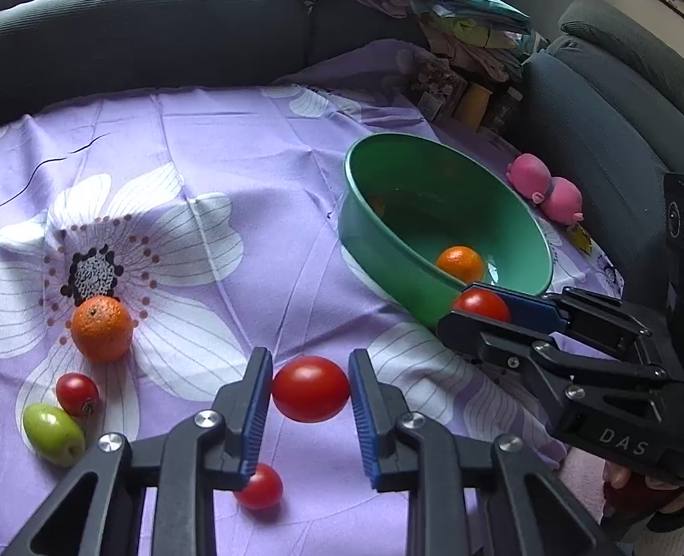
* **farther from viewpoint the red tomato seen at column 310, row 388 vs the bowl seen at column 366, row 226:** The bowl
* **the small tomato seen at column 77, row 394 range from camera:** 5.1 in
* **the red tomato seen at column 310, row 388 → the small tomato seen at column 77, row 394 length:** 5.5 in
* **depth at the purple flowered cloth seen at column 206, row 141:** 13.0 in
